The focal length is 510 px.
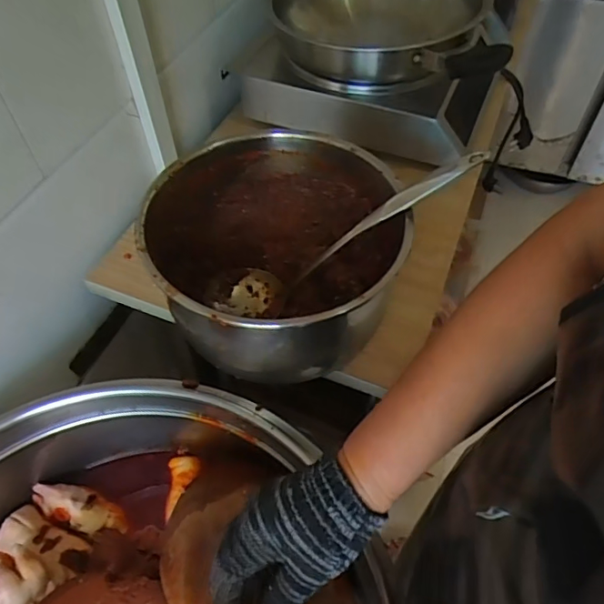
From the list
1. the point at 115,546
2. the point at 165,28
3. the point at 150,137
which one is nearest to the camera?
the point at 115,546

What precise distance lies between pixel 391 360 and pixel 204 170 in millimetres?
314

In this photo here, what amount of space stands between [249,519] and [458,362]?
175 mm

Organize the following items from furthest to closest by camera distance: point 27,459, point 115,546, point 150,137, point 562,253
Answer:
1. point 150,137
2. point 27,459
3. point 115,546
4. point 562,253

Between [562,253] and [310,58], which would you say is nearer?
[562,253]

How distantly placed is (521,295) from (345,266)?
286 millimetres

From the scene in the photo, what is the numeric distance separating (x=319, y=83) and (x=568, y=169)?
1.474 metres

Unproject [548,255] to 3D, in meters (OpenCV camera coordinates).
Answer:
(0.150, -0.029, 0.310)

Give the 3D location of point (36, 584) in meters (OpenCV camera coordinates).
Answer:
(-0.278, 0.296, 0.533)

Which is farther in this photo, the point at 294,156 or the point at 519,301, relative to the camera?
the point at 294,156

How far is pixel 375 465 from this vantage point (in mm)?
335

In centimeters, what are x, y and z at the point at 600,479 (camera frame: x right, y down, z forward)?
(9.3, 5.6, 15.9)

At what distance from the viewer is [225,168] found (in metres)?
0.630

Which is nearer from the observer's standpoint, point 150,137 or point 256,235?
point 256,235

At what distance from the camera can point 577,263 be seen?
0.300 m

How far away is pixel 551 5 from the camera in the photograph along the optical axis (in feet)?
5.164

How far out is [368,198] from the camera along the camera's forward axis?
1.991ft

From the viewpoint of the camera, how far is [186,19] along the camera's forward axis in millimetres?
1004

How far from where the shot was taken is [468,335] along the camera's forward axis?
1.088ft

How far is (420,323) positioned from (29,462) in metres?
0.520

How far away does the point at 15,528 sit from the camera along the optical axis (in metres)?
0.597

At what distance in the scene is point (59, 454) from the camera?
628 millimetres

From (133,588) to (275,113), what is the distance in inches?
28.11
